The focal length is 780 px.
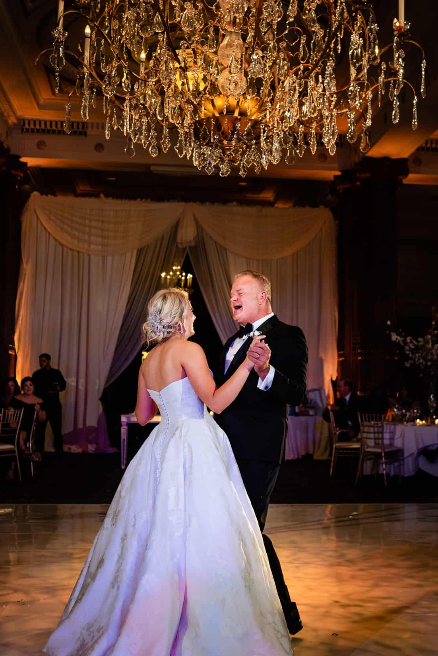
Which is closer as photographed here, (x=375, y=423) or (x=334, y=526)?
(x=334, y=526)

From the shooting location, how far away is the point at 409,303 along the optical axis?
1468 centimetres

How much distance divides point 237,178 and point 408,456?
18.1 ft

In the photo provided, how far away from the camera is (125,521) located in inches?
113

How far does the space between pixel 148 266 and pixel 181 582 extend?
376 inches

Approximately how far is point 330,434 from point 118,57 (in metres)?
7.23

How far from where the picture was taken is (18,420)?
8.47 m

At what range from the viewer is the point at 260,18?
467 cm

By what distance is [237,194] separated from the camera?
13.2 metres

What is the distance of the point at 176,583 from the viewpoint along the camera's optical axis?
2.68m

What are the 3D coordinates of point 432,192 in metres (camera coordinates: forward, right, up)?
(12.78, 3.54, 2.25)

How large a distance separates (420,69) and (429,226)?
6327 mm

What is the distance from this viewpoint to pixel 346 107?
19.0 feet

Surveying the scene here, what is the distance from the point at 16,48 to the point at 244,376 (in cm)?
732

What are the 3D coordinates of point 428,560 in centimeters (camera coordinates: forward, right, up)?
(478, 129, -143)

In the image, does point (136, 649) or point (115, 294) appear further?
point (115, 294)

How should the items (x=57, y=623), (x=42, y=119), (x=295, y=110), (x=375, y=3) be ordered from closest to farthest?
(x=57, y=623)
(x=295, y=110)
(x=375, y=3)
(x=42, y=119)

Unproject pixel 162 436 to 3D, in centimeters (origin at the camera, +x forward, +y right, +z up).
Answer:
(294, -21, -41)

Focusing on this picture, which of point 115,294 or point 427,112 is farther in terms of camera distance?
point 115,294

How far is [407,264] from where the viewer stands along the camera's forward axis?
14754 millimetres

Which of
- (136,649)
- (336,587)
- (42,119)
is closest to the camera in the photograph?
(136,649)

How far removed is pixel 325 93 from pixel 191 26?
108 centimetres

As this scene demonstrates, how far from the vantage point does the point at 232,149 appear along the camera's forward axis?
5230 millimetres
